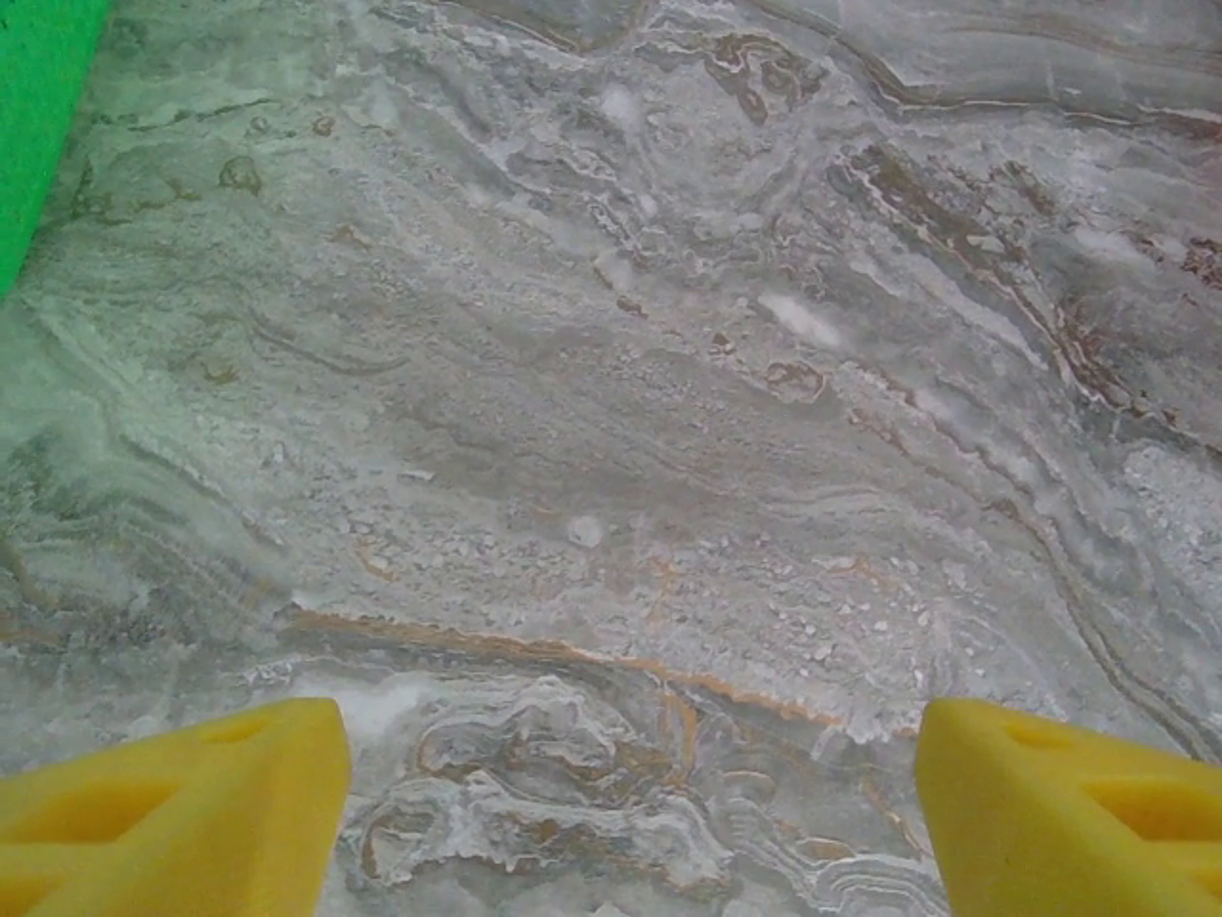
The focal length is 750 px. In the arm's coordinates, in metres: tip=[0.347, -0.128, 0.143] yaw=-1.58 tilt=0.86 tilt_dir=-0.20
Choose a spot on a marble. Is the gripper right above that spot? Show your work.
Marble: pixel (671, 383)
Where the gripper would land: (537, 759)
Error right in the image: about 0.039 m
Error up in the image: about 0.118 m
Image right, in the arm's axes = (cos(yaw), sin(yaw)) = (cos(-1.58), sin(-1.58)) = (-0.009, -1.000)
Image up, in the arm's axes = (-sin(yaw), cos(yaw)) = (1.000, -0.009)
Move = error right * image right + error up * image up = 0.039 * (-0.009, -1.000) + 0.118 * (1.000, -0.009) = (0.118, -0.040) m
New position = tip + move = (0.347, -0.128) + (0.118, -0.040) = (0.465, -0.168) m
Length of the move = sqrt(0.118^2 + (-0.040)^2) = 0.125 m
Lined up (within 0.02 m)? 0.125 >= 0.02, so no
